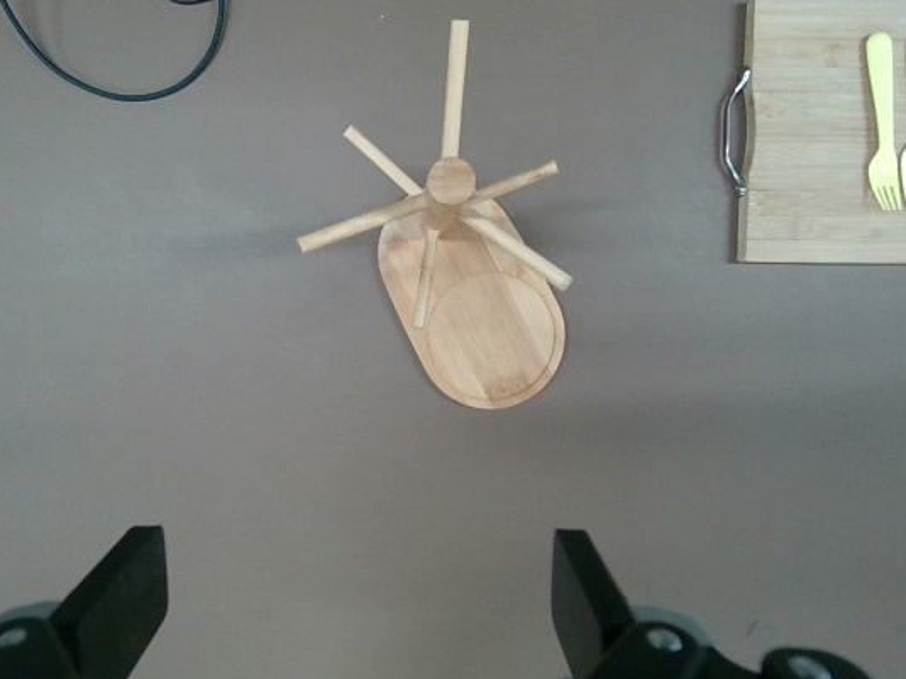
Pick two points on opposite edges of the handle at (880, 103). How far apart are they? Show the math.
Actual span ≈ 10.0 cm
Edge pixels: (878, 33), (882, 146)
Span in the image = √((882 - 878)² + (146 - 33)²) = 113 px
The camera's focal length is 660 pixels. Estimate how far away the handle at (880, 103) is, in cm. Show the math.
Distance from the camera = focal length · actual span / span in the image = 660 · 10.0 / 113 = 58.4 cm
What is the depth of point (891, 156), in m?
0.589
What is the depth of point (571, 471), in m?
0.630
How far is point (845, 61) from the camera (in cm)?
59.0
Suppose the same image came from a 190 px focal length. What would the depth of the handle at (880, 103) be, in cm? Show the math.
Distance from the camera = focal length · actual span / span in the image = 190 · 10.0 / 113 = 16.8 cm
